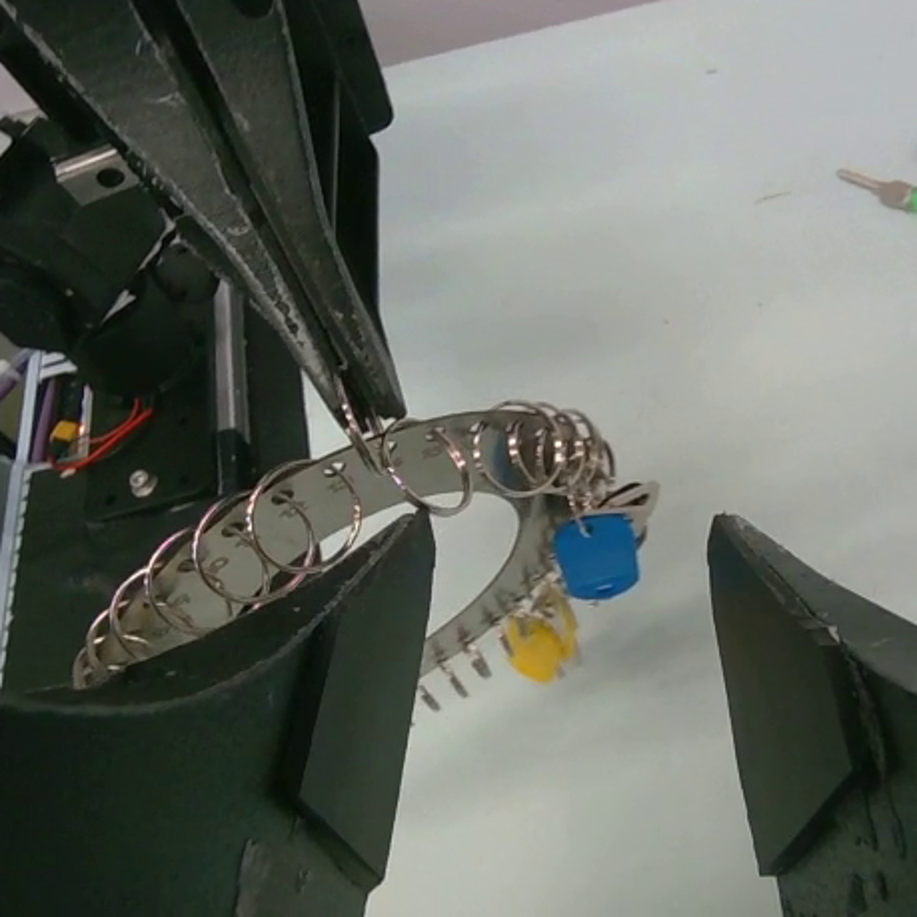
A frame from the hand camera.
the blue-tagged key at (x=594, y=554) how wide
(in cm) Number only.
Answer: 1.9
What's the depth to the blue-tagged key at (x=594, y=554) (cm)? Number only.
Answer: 18.3
